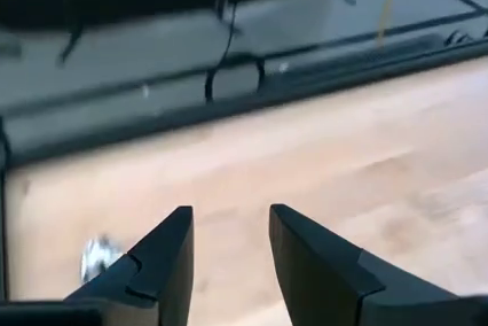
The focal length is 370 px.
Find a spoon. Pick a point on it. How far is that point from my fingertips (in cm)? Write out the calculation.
Where the fingertips would meet: at (228, 217), depth: about 11.0 cm
Spoon: at (100, 251), depth: about 32.4 cm
Ahead = object depth - fingertip depth = 32.4 - 11.0 = 21.4 cm
Right of the fingertips: about -9.2 cm
Down from the fingertips: about 6.8 cm
Straight-line distance = sqrt(ahead^2 + right^2 + down^2) = sqrt(21.4^2 + (-9.2)^2 + 6.8^2) = 24.3 cm
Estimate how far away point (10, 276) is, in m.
0.308
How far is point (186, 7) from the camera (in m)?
2.236
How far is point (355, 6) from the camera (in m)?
2.363
